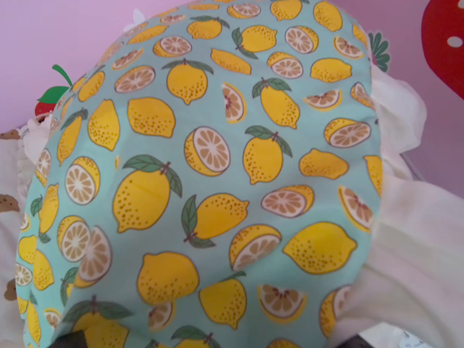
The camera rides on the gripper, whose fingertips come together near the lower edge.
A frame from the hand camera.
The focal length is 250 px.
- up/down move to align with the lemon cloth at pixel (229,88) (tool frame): up: 3 inches
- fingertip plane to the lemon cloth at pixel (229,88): 3 inches
